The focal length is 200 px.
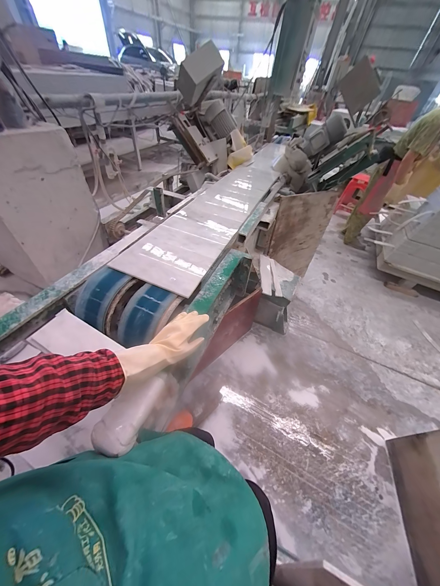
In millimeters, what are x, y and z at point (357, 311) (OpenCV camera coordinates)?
(1079, 145, 1565)

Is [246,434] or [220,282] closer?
[220,282]

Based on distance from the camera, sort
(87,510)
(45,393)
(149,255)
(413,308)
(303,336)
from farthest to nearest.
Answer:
1. (413,308)
2. (303,336)
3. (149,255)
4. (87,510)
5. (45,393)

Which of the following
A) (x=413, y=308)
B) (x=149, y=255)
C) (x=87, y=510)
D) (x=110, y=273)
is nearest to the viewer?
(x=87, y=510)

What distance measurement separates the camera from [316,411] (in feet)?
3.559

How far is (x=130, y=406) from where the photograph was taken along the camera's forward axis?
0.411 metres

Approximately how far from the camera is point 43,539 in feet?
0.822

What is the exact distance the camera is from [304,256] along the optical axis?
1.633 meters

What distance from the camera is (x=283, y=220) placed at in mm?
1228

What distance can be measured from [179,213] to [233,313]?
54.8 centimetres

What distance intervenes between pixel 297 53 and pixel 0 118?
2098 mm

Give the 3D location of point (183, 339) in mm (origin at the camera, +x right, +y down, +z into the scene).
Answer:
(-89, 112, 484)

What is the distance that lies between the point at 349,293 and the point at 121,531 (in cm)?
194.3

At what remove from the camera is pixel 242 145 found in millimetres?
1446

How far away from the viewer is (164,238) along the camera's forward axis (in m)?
0.776

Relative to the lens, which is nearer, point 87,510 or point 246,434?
point 87,510

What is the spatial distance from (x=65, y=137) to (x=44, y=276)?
867 mm

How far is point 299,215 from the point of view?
1262 mm

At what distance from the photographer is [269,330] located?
4.660 ft

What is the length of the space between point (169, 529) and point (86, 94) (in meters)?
2.433

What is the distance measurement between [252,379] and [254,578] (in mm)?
906

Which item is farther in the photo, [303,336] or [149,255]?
[303,336]

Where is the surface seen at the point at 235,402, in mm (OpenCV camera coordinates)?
(87, 603, 1099)
